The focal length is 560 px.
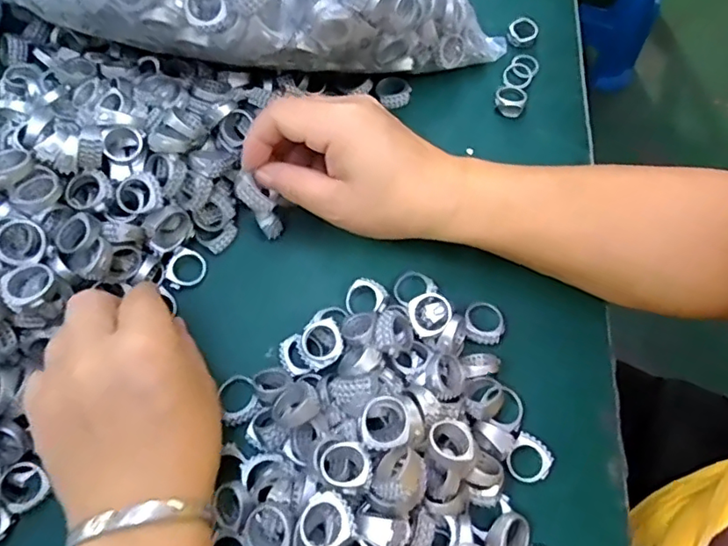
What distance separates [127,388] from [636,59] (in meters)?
1.210

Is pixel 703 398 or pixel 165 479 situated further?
pixel 703 398

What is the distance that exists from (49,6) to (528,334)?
1.094 feet

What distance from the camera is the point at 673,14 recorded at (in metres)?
1.028

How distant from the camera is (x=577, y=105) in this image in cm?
38.0

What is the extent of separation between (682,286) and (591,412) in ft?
0.282

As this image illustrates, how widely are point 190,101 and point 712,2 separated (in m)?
1.120

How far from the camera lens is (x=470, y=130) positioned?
0.375m

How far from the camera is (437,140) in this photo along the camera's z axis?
0.381 meters

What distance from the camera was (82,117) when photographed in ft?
1.061

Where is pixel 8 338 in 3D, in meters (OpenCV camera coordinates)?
(-0.180, 0.031, 0.300)

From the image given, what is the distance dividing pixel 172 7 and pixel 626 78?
3.723ft

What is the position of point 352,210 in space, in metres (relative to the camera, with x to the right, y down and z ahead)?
(-0.005, -0.034, 0.288)

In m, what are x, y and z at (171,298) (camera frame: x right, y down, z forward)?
(-0.114, 0.013, 0.344)

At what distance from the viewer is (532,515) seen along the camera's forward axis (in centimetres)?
29.9

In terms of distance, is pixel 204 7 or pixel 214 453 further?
pixel 204 7

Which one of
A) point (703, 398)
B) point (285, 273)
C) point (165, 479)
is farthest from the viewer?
point (703, 398)

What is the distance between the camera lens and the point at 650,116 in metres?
1.126

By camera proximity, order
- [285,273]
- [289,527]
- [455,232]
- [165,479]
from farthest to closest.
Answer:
1. [285,273]
2. [455,232]
3. [289,527]
4. [165,479]

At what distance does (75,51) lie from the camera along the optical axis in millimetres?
387

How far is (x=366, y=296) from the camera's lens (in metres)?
0.340

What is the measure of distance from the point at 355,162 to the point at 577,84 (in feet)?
0.684

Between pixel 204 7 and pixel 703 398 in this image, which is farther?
pixel 703 398
